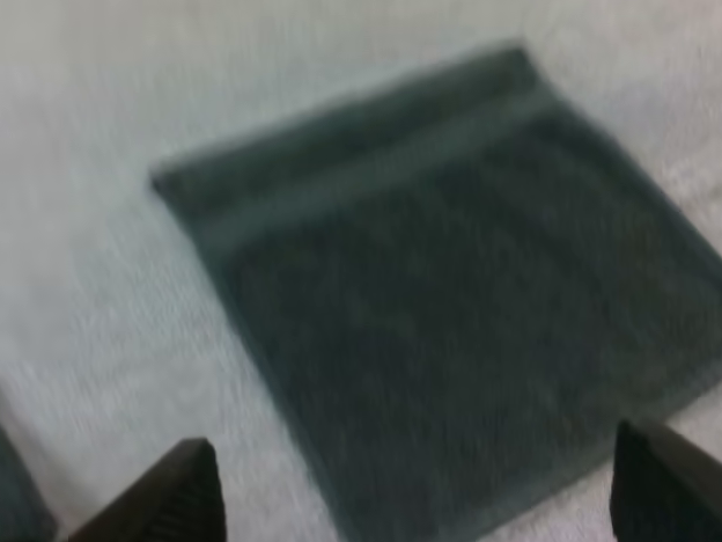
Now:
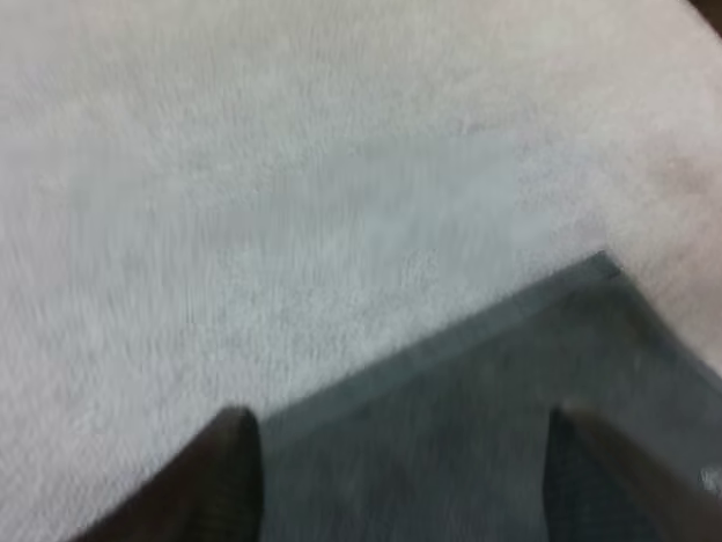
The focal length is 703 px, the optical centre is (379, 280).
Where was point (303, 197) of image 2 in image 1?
[281, 52]
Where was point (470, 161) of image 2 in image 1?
[424, 14]
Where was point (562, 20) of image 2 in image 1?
out of view
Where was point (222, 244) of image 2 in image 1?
[219, 90]
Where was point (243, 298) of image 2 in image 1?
[233, 125]
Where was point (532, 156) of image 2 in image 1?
[483, 6]
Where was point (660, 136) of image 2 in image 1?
out of view
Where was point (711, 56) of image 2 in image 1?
out of view
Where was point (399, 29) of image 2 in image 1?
out of view
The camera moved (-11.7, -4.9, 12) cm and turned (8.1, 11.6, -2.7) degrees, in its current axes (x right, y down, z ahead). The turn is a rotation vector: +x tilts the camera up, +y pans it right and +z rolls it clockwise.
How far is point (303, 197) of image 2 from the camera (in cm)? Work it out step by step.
In image 1: (281, 52)
Lens distortion: small
Corrected for the turn = (281, 52) rotated by (-8.1, -11.6, 2.7) degrees = (145, 142)
Disparity in x = 145 - 303 = -158 px
Pixels from centre = 145 - 379 = -234 px
Depth = (focal length × move right - pixels from centre × move ahead) / disparity = (703 × (-11.7) - (-234) × 12) / (-158) = (-8225.1 - (-2808)) / (-158) = -5417.1 / (-158) = 34.3 cm
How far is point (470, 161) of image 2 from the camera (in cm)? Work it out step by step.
In image 1: (424, 14)
Lens distortion: small
Corrected for the turn = (424, 14) rotated by (-8.1, -11.6, 2.7) degrees = (292, 121)
Disparity in x = 292 - 470 = -178 px
Pixels from centre = 292 - 379 = -87 px
Depth = (focal length × move right - pixels from centre × move ahead) / disparity = (703 × (-11.7) - (-87) × 12) / (-178) = (-8225.1 - (-1044)) / (-178) = -7181.1 / (-178) = 40.3 cm
